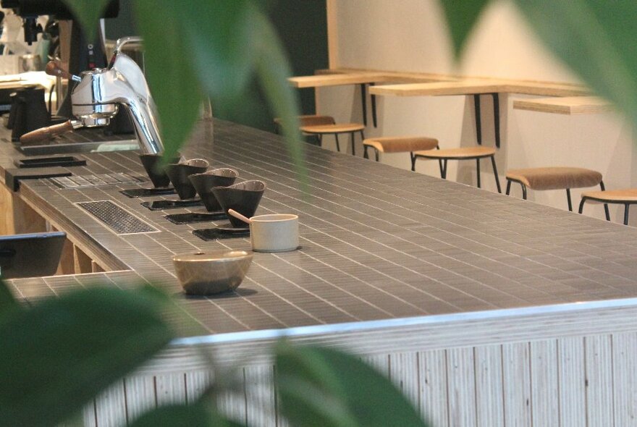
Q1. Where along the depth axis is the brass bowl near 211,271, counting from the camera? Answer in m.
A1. The depth is 2.849 meters.

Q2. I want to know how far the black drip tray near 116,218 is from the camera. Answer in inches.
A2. It's 150.9 inches away.

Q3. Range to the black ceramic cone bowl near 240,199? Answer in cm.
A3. I'd say 351.8 centimeters.

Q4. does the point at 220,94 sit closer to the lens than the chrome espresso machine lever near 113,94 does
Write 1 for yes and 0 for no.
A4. 1

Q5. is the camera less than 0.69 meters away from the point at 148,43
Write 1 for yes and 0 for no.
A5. 0

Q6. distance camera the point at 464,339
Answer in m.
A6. Around 2.757 meters.

